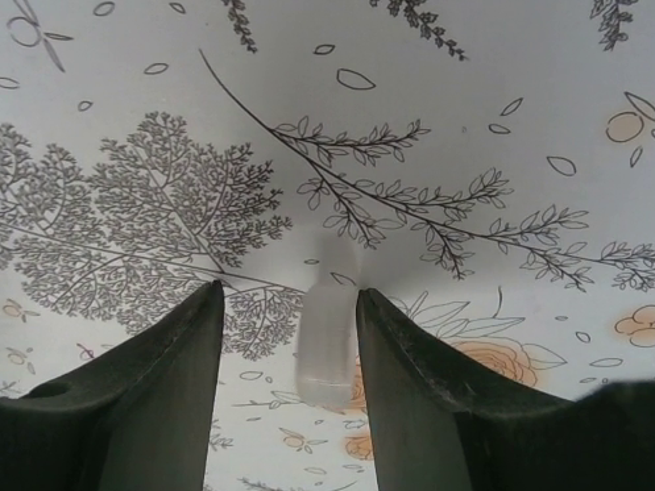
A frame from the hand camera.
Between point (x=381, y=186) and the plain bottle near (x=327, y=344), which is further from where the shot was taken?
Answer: Probably the plain bottle near (x=327, y=344).
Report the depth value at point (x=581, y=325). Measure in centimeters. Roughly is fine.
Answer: Close to 15 cm.
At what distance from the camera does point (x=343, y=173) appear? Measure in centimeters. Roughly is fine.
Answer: Around 13 cm.
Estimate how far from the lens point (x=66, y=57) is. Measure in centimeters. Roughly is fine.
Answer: 11 cm.
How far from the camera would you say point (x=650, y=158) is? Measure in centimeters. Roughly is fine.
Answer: The depth is 12 cm.
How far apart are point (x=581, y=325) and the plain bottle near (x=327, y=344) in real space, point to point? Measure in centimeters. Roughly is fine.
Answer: Estimated: 7 cm.
